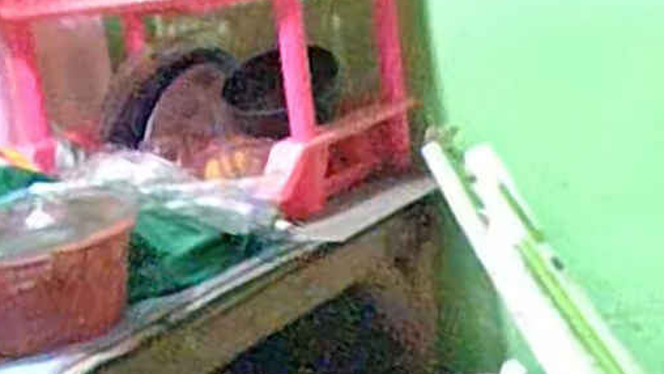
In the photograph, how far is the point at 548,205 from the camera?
1336 mm

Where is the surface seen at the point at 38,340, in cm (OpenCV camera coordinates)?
(-25.3, 13.2, 86.8)

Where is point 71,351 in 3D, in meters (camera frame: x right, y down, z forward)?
(-0.214, 0.134, 0.826)

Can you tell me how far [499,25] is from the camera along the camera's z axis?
1308 millimetres

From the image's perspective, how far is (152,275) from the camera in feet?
3.07

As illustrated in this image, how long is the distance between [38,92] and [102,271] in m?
0.52

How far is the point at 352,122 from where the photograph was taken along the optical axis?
1.22 meters

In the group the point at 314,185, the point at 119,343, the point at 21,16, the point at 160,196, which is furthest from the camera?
the point at 21,16

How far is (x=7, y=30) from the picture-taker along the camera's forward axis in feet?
4.13

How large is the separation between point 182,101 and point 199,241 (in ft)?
1.26

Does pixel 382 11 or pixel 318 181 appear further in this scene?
pixel 382 11

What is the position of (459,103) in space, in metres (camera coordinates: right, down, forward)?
(0.166, -0.109, 1.327)

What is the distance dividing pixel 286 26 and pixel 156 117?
0.29m

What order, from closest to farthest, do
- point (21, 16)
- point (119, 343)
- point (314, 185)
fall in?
1. point (119, 343)
2. point (314, 185)
3. point (21, 16)

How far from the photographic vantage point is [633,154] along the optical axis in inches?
51.15

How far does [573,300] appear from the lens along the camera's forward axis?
1212mm

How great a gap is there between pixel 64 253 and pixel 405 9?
648 millimetres

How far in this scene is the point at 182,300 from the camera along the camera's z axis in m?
0.95

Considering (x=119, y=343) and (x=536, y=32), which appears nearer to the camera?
(x=119, y=343)

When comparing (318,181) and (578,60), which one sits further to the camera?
(578,60)

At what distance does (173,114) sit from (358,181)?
0.28 m

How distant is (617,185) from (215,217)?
0.58 metres

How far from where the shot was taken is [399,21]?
1.30 m
